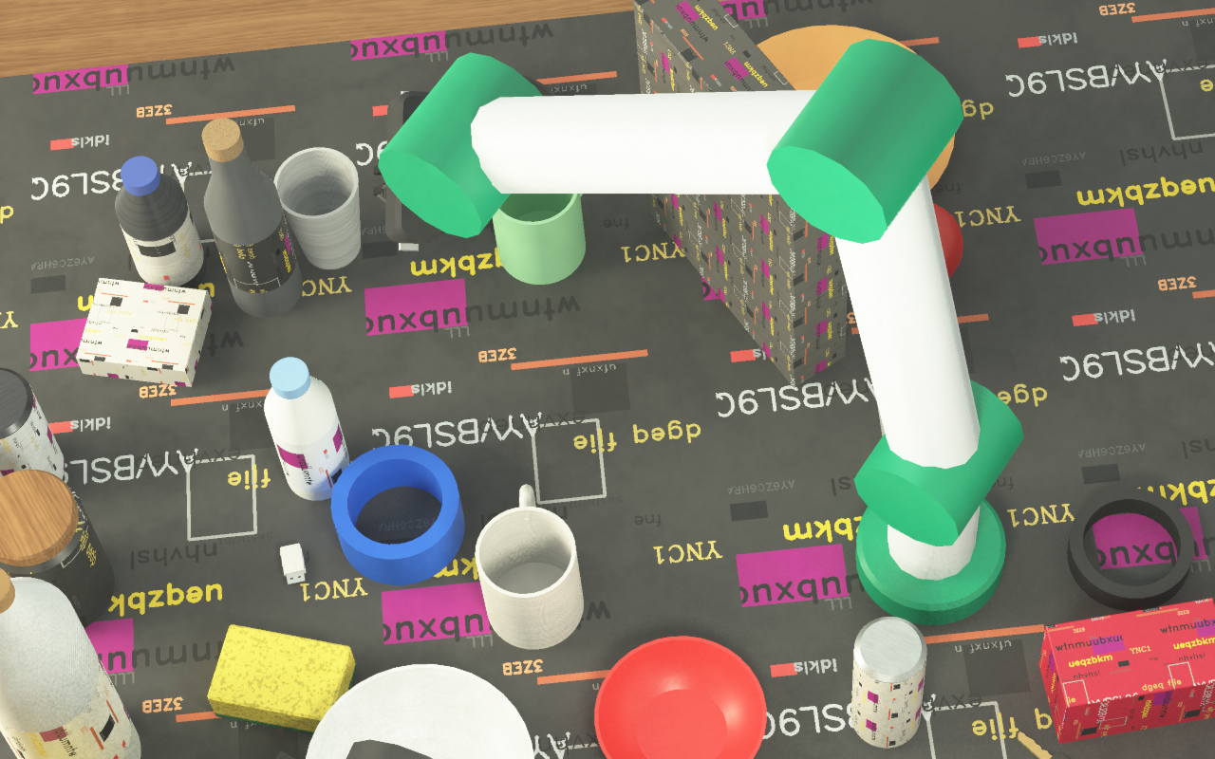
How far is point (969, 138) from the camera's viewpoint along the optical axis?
2488 millimetres

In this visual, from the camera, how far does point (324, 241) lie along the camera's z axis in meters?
2.409

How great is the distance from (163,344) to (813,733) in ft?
2.068

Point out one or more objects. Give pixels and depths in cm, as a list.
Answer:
- mug (530, 575): 230.4 cm

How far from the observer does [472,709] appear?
2224mm

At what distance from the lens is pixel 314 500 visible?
2.352 metres

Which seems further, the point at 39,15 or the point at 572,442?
the point at 39,15

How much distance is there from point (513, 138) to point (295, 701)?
509 mm

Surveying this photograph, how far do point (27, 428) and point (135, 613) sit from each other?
0.564ft

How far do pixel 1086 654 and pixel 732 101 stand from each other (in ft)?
1.821

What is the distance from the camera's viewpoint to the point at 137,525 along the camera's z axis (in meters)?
2.350

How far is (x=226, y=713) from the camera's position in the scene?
2.252 meters

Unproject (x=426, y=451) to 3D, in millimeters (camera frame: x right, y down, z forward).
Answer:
(-144, 57, 2314)

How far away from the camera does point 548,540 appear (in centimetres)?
226.8

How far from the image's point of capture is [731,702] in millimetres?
2234

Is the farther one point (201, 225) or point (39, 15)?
point (39, 15)

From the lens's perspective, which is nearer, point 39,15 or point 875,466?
point 875,466

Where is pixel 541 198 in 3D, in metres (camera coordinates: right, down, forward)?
(-0.056, -0.153, 2.455)
